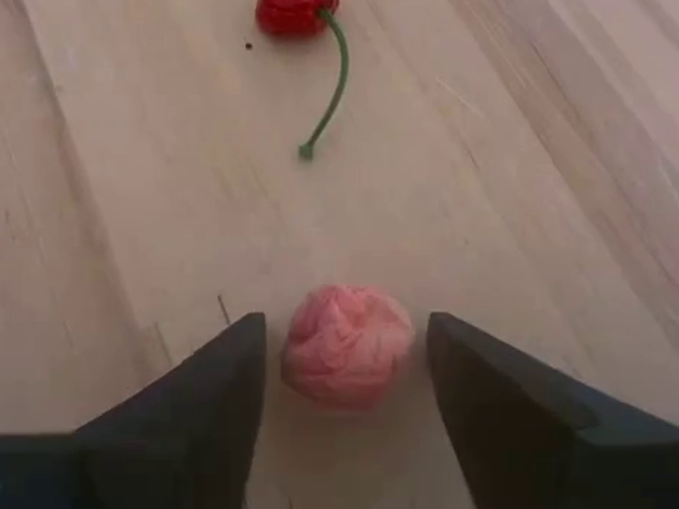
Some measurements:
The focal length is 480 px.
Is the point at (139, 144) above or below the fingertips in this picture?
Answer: In the picture, the point at (139, 144) is above the fingertips.
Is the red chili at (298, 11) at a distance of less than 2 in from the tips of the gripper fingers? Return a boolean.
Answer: false
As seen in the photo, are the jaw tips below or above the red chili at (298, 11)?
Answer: The jaw tips appear below the red chili at (298, 11) in the photo.
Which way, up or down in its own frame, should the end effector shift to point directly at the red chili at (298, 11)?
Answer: It's up in the gripper's frame.
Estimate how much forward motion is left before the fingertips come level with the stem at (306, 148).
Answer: I'd say 1.2 in.
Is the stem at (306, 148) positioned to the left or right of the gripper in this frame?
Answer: Left, no doubt.
